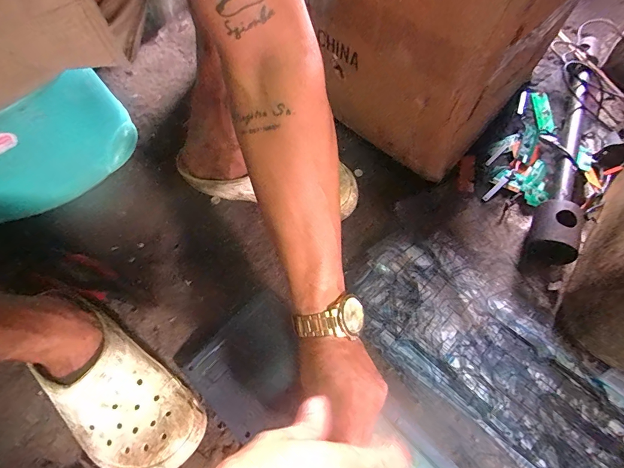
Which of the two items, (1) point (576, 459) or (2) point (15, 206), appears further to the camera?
(2) point (15, 206)

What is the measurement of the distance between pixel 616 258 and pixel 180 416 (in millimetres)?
491

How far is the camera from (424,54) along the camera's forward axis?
394 millimetres

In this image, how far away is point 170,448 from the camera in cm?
38.1

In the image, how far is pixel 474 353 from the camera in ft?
1.509

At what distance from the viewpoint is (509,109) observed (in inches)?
25.30

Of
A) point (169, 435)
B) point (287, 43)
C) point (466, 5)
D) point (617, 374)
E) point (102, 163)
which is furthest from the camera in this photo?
point (102, 163)

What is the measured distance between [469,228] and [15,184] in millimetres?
623

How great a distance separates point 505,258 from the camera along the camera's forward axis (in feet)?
1.701

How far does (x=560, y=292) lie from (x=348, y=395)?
0.344m

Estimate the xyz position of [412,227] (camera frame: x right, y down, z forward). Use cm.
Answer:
(14.7, -1.0, 54.7)

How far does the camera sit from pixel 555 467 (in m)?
0.403

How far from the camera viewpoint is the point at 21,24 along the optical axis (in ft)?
1.147

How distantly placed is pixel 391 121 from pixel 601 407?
1.378 feet

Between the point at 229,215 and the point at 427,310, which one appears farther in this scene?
the point at 229,215

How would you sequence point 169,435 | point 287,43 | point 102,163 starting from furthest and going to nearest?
point 102,163, point 169,435, point 287,43

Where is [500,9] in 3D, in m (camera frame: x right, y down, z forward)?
(0.159, -0.189, 0.315)

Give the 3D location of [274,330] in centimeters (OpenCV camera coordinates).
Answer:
(-4.8, 12.4, 48.1)

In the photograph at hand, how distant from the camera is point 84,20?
366 mm

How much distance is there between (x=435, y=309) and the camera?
0.484 m

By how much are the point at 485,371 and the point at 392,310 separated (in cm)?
12.9

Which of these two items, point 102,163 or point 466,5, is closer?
point 466,5

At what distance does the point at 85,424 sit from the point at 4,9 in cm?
40.9
